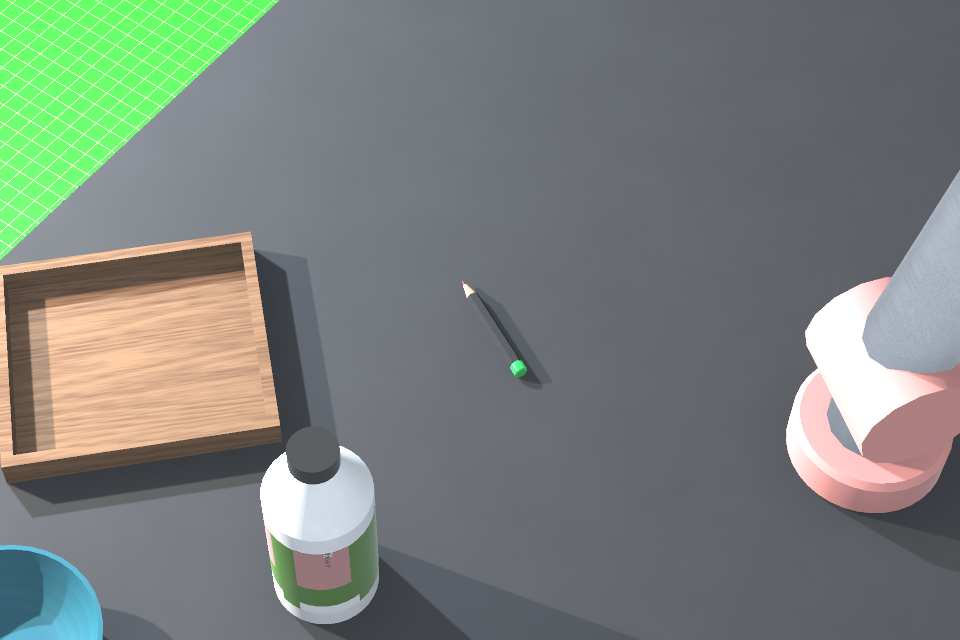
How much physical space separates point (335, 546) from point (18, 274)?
347mm

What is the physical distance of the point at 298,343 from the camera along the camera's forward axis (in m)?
1.260

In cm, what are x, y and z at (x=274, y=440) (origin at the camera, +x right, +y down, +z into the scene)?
(-13.4, 7.8, 121.3)

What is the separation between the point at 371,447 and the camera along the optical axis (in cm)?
121.4

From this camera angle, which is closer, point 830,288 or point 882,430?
point 882,430

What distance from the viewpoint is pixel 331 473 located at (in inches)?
40.76

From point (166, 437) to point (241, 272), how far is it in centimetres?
15.0

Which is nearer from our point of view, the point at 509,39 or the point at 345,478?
the point at 345,478

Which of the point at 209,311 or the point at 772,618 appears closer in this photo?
the point at 772,618

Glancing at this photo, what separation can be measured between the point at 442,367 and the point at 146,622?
10.25 inches

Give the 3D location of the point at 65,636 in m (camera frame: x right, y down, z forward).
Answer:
(-0.251, 0.192, 1.127)

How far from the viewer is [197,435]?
1.194m

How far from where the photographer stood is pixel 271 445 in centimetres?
121.4

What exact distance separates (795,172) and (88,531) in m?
0.563

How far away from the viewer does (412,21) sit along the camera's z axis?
1433 mm

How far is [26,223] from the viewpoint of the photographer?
7.913 ft

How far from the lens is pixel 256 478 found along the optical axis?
3.936 feet
